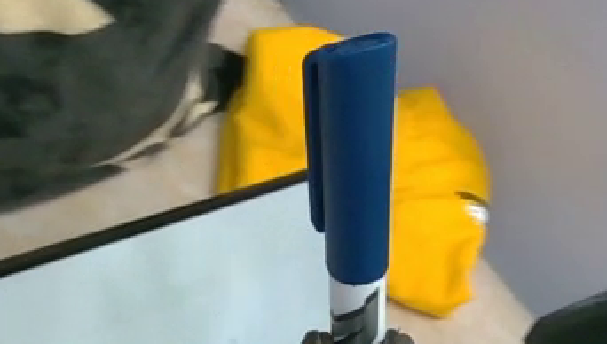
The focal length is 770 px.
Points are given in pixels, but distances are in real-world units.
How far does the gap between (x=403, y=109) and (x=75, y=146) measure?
15.75 inches

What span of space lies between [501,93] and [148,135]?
1.427ft

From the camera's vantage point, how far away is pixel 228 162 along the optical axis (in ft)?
2.230

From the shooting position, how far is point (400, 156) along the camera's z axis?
761mm

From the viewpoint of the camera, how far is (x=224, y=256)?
37.1 cm

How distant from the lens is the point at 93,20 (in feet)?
1.449

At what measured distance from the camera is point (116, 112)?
0.510 metres

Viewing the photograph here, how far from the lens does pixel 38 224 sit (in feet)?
1.793

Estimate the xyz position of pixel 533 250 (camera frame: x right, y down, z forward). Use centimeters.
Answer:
(26.2, 9.0, 85.3)

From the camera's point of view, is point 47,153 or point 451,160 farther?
point 451,160

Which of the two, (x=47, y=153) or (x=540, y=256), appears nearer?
(x=47, y=153)

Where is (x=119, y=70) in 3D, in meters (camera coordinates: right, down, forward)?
(-0.110, -0.060, 0.481)

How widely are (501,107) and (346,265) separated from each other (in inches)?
29.96

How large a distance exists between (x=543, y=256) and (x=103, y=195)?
497 millimetres

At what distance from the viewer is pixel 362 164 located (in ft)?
0.394

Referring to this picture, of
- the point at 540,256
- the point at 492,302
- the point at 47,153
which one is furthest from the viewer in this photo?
the point at 540,256

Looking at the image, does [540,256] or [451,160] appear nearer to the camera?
[451,160]

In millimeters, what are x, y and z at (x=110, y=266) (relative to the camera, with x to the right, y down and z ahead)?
(-78, 40, 318)

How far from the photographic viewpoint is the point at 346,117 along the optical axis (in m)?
0.117

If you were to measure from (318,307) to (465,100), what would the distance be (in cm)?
49.1

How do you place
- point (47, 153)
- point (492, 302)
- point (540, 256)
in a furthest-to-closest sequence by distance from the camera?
point (540, 256) → point (492, 302) → point (47, 153)

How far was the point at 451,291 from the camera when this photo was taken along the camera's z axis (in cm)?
69.9

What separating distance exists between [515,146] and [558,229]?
0.104m
